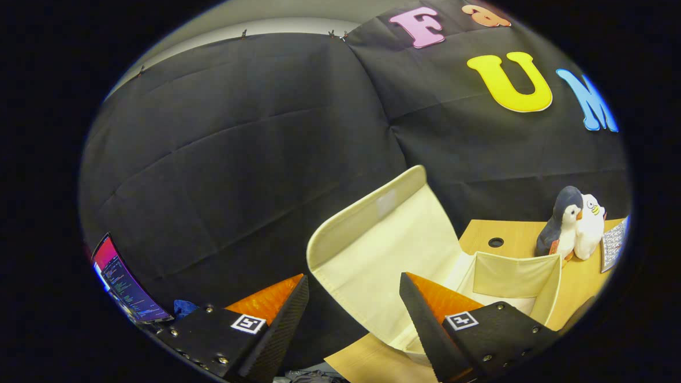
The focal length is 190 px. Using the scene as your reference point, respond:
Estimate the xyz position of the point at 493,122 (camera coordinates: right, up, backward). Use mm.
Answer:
(571, 320, -501)

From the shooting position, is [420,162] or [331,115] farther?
[420,162]

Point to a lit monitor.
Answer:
(126, 285)

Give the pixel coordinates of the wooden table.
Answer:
(516,236)

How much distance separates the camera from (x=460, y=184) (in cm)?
71.6

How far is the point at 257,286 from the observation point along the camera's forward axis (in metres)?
0.54

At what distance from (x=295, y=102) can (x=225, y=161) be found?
35.4cm

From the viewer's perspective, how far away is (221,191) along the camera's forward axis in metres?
0.51

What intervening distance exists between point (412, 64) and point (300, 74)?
50.6 cm

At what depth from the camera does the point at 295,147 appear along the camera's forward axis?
0.64 metres

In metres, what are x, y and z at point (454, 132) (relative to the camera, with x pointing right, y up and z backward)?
(0.469, 0.292, -0.656)

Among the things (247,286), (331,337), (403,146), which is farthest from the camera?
(403,146)

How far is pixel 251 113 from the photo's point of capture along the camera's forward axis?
1.843ft

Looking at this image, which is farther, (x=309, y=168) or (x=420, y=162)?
(x=420, y=162)

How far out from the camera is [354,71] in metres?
0.77

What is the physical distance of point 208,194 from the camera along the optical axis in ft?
1.60

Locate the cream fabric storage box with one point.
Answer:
[516,273]

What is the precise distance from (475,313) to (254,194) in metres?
0.62

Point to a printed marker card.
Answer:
[613,244]

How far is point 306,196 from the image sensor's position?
2.148 ft

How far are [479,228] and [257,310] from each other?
29.98 inches
